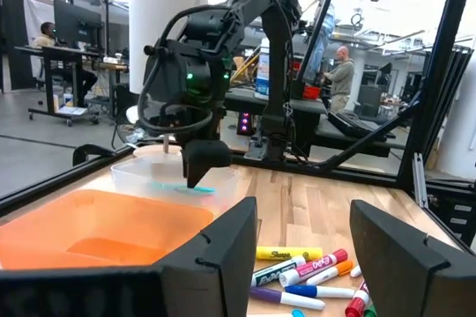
(1) Would the fingertips overshoot the level of the white-capped orange marker seen at column 342, row 268 were the gripper moved 80 mm forward along its axis? (Y/N)
Solution: N.
(2) Is the orange bin seen at column 97, row 228 at a distance of at most 200 mm from the gripper's fingertips, in a straight line? (Y/N)
Solution: N.
(3) Please say whether the red marker seen at column 294, row 276 appears left or right of the orange bin seen at column 97, row 228 in the photo.
Solution: right
(4) Toward the orange bin seen at column 97, row 228, how far does the yellow marker seen at column 267, row 252 need to go in each camera direction: left/right, up/down, forward/back? (in mm) Use signs: + is right and down and forward.
Solution: (-234, -27, 13)
(5) Is the white-capped orange marker seen at column 342, row 268 right of the claw? (Y/N)
Solution: Y.
